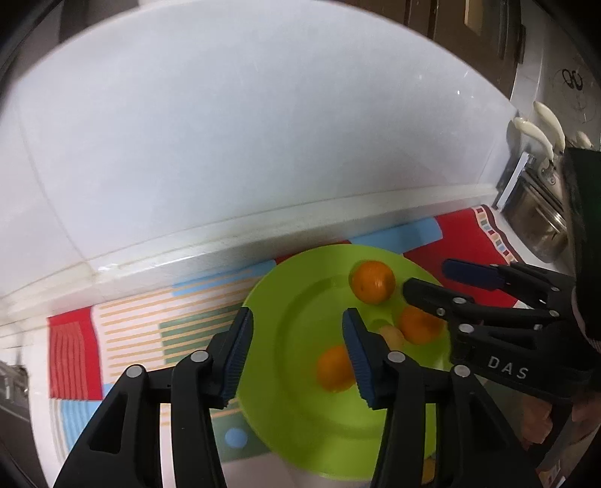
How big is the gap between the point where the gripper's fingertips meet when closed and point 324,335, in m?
0.07

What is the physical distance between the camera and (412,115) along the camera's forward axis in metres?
0.18

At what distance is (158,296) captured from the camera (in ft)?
0.61

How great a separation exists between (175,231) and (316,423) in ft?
0.63

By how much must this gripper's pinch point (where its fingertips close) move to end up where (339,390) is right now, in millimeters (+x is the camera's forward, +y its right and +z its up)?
(12, 30, -62)

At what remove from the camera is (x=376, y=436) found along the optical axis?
0.12 meters

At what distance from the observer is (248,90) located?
0.12m

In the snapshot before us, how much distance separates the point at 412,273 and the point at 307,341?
129mm

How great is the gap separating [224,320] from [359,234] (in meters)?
0.17

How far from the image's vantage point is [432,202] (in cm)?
27.7

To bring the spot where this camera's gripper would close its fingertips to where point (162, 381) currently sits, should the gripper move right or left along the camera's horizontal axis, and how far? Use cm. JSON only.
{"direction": "left", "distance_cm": 5.2}

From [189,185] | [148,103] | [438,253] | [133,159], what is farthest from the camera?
[438,253]

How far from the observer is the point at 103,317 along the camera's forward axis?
0.16m

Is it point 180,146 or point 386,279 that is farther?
point 386,279

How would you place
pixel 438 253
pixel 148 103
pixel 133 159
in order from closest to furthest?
pixel 148 103, pixel 133 159, pixel 438 253

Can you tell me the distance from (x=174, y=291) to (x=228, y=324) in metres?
0.06

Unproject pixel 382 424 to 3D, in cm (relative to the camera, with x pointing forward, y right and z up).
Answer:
(13.4, 6.6, -13.1)

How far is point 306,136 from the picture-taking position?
163mm

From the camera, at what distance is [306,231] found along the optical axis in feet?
0.73

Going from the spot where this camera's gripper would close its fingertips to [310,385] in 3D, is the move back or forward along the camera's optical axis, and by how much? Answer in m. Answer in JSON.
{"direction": "forward", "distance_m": 0.026}

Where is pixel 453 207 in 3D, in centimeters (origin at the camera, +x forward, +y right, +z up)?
(30.6, 25.1, 7.6)

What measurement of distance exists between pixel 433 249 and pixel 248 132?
26.0 centimetres

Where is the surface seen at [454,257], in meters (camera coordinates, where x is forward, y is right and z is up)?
(0.263, 0.215, -0.003)

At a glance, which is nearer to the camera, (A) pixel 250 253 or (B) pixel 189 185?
(B) pixel 189 185

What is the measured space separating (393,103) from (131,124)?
0.21m

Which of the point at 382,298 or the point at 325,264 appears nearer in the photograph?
the point at 382,298

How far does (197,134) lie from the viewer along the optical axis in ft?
0.43
